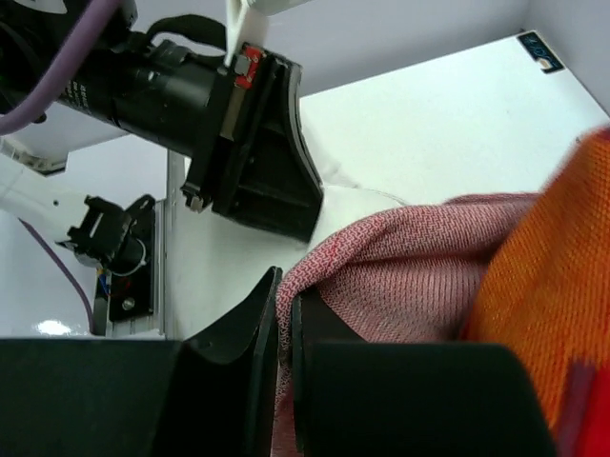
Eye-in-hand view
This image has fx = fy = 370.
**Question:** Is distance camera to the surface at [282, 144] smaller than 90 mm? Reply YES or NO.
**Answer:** NO

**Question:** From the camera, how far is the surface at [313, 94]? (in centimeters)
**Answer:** ~72.4 cm

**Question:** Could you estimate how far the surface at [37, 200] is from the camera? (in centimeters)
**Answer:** ~44.5 cm

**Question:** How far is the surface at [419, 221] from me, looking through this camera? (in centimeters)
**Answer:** ~12.8 cm

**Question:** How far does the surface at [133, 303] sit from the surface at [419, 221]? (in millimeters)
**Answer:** ~548 mm

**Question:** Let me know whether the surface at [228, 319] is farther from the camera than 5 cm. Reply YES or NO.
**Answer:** YES

